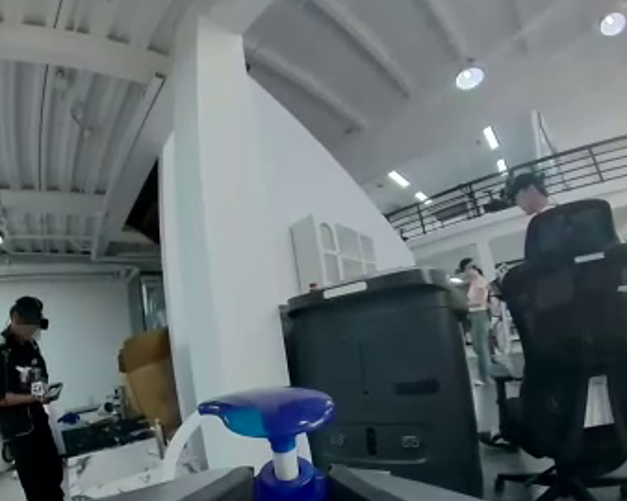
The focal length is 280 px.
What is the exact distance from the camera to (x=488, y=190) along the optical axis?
17.255 feet

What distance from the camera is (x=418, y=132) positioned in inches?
223.57

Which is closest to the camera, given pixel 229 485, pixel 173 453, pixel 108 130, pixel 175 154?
pixel 229 485

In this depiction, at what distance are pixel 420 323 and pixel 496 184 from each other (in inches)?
225.35

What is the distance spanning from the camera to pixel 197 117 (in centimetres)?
91.0

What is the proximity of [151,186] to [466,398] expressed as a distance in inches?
112.65

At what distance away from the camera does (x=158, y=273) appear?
2347 mm

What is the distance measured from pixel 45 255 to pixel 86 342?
1278 mm

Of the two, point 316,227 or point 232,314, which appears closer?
point 232,314

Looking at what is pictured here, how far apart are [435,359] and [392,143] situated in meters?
6.020

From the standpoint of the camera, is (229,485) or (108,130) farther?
(108,130)

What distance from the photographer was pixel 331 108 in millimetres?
5863

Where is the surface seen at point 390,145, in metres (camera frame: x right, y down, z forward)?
(1.609, -2.241, 6.000)

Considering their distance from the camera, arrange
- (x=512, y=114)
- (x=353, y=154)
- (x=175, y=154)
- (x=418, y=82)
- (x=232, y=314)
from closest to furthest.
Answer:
(x=232, y=314)
(x=175, y=154)
(x=512, y=114)
(x=418, y=82)
(x=353, y=154)

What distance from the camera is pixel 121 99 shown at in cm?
163.7

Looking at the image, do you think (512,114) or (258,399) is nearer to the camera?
(258,399)

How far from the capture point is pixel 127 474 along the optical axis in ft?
2.477

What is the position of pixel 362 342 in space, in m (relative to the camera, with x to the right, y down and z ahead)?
(0.146, 0.260, 0.778)

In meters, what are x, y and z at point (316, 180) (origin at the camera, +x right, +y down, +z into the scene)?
(0.032, -0.710, 2.938)

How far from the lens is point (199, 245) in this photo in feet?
2.628

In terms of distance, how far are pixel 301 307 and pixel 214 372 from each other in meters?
0.326

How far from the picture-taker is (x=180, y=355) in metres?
1.457

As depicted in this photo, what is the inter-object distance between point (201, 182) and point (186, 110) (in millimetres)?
389
